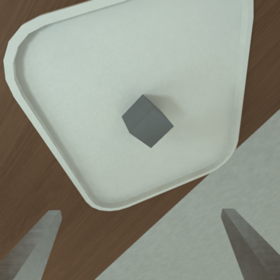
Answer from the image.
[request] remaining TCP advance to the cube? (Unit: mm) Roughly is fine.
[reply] around 108 mm
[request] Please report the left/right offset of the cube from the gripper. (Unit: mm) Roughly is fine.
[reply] right: 7 mm
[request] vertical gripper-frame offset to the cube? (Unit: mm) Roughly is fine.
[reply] up: 24 mm
